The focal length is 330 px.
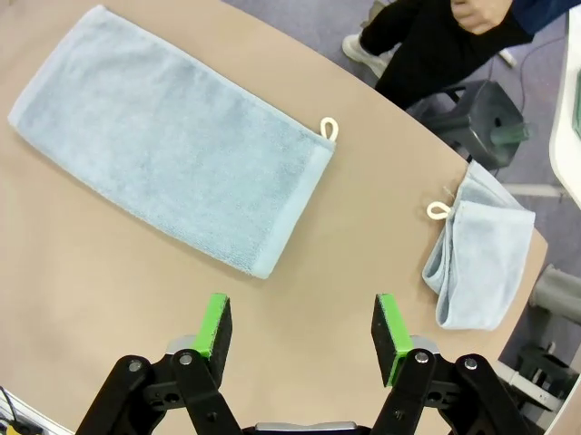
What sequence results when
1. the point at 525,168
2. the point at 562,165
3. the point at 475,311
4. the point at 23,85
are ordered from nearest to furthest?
1. the point at 23,85
2. the point at 475,311
3. the point at 562,165
4. the point at 525,168

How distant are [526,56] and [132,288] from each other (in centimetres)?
224.8

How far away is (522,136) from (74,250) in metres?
1.12

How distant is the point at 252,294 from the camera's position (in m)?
0.36

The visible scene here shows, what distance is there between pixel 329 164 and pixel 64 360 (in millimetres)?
407

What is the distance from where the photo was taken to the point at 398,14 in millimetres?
837

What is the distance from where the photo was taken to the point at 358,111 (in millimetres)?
363

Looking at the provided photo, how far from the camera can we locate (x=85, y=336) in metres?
0.32

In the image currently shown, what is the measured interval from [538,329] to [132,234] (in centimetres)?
237.3

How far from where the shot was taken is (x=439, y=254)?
39.8 cm

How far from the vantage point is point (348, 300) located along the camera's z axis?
38.1 centimetres

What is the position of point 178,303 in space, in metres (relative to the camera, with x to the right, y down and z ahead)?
(-0.125, 0.086, 0.341)

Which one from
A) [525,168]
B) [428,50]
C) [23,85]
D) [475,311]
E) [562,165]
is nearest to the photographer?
[23,85]

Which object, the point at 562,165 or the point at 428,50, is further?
the point at 428,50

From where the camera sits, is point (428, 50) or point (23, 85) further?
point (428, 50)

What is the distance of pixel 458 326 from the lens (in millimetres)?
372

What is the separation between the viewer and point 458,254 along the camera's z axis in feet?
1.26

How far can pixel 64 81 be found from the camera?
287 mm

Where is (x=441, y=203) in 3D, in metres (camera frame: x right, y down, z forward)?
(0.184, -0.026, 0.376)

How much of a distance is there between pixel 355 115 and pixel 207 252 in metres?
0.23

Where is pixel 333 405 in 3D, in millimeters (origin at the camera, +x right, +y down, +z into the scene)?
(56, 243, 394)

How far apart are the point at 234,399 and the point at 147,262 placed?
19.9cm

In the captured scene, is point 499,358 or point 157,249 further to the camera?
point 499,358
